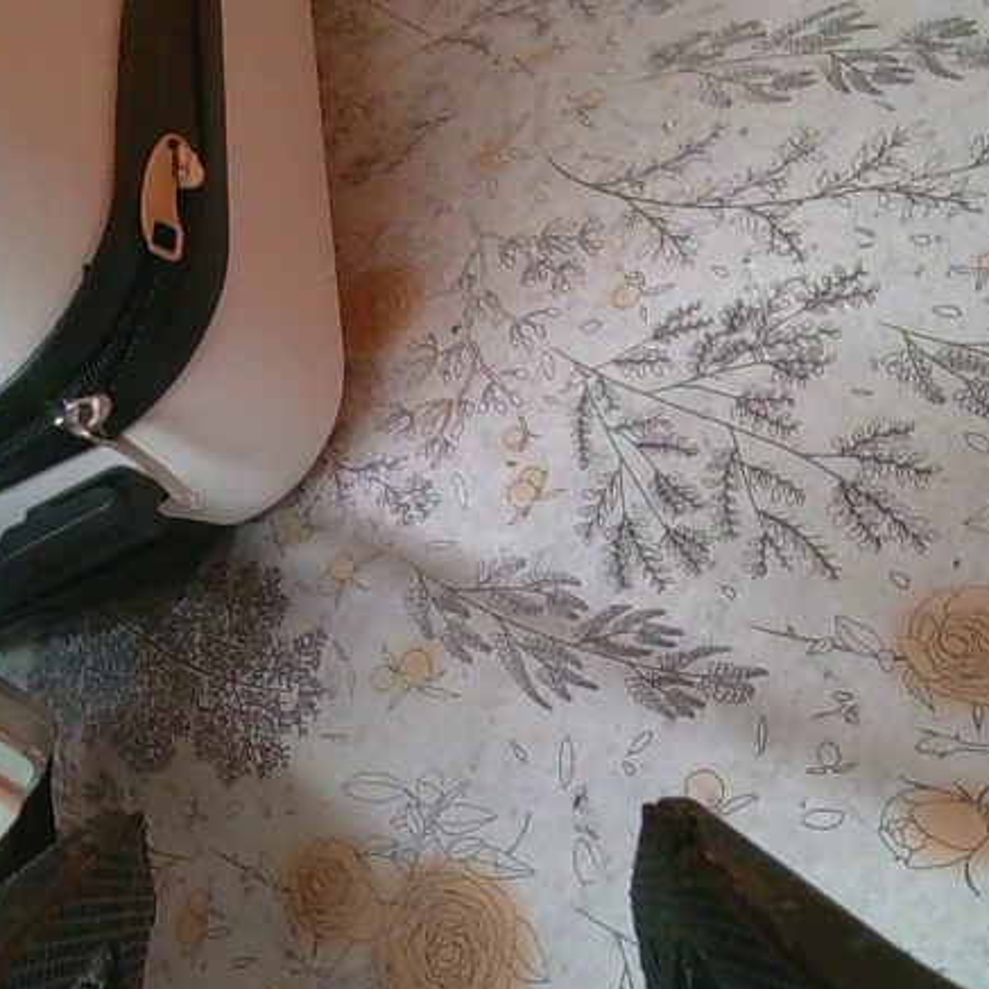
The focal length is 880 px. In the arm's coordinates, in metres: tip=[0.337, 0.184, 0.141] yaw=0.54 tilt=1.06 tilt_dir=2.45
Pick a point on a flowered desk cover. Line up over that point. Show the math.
Flowered desk cover: pixel (700, 499)
Where the gripper would land: (696, 935)
Offset right in the image ≈ 0.020 m
Offset up in the image ≈ 0.105 m
Image right, in the arm's axes = (cos(yaw), sin(yaw)) = (cos(0.54), sin(0.54)) = (0.858, 0.514)
Image up, in the arm's axes = (-sin(yaw), cos(yaw)) = (-0.514, 0.858)
Move = offset right × image right + offset up × image up = 0.020 × (0.858, 0.514) + 0.105 × (-0.514, 0.858) = (-0.037, 0.100) m
Goal = tip + move = (0.337, 0.184) + (-0.037, 0.100) = (0.300, 0.284) m
Length of the move = √((-0.037)² + 0.100²) = 0.107 m
Already lined up (within 0.02 m)? 0.107 ≥ 0.02, so no
